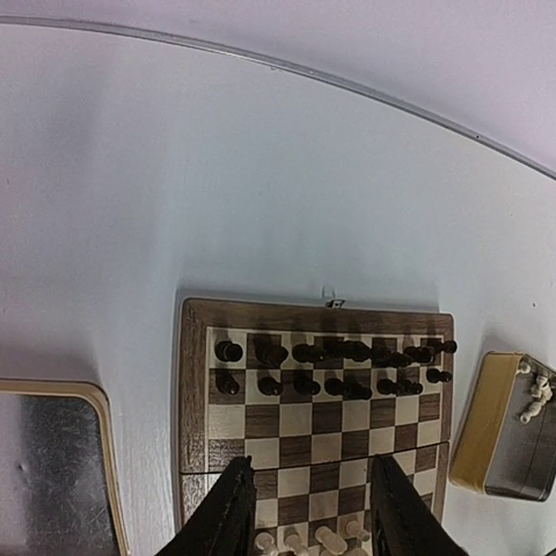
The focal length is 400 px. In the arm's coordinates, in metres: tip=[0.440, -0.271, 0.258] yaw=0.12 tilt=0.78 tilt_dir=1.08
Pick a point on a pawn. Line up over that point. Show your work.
Pawn: pixel (269, 385)
Where the gripper would land: (174, 381)
Gap right in the picture ≈ 0.073 m
Gap up in the picture ≈ -0.002 m
Picture right, in the arm's axes = (cos(yaw), sin(yaw)) = (cos(0.12), sin(0.12)) = (0.993, 0.120)
Picture up, in the arm's axes = (-sin(yaw), cos(yaw)) = (-0.120, 0.993)
Move = gap right × picture right + gap up × picture up = 0.073 × (0.993, 0.120) + (-0.002) × (-0.120, 0.993) = (0.073, 0.007) m
Goal = tip + move = (0.440, -0.271) + (0.073, 0.007) = (0.513, -0.264) m
Distance to move = √(0.073² + 0.007²) = 0.073 m
Lined up before moving (within 0.02 m)? 0.073 ≥ 0.02, so no
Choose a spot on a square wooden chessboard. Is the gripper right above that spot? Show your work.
Square wooden chessboard: pixel (309, 445)
Where the gripper would land: (174, 381)
Gap right in the picture ≈ 0.117 m
Gap up in the picture ≈ -0.060 m
Picture right, in the arm's axes = (cos(yaw), sin(yaw)) = (cos(0.12), sin(0.12)) = (0.993, 0.120)
Picture up, in the arm's axes = (-sin(yaw), cos(yaw)) = (-0.120, 0.993)
Move = gap right × picture right + gap up × picture up = 0.117 × (0.993, 0.120) + (-0.060) × (-0.120, 0.993) = (0.123, -0.046) m
Goal = tip + move = (0.440, -0.271) + (0.123, -0.046) = (0.563, -0.317) m
Distance to move = √(0.123² + (-0.046)²) = 0.131 m
Lined up (within 0.02 m)? 0.131 ≥ 0.02, so no
